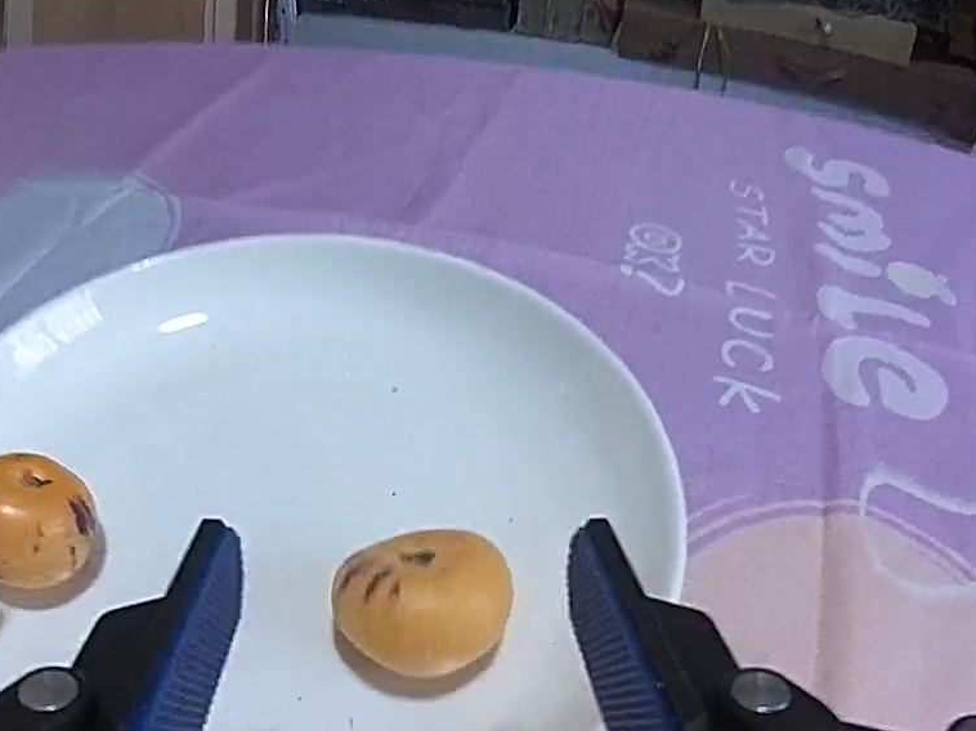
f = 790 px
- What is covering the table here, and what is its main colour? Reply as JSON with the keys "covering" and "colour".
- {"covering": "tablecloth", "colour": "purple"}
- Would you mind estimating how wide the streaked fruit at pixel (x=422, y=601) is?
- Roughly 0.046 m
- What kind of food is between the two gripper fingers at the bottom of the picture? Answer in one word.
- Fruit
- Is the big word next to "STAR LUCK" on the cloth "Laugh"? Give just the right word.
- Smile
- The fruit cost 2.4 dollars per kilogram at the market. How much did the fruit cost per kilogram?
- The fruit cost 2.4 dollars per kilogram.
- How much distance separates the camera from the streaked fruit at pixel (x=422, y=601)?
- Roughly 0.187 m
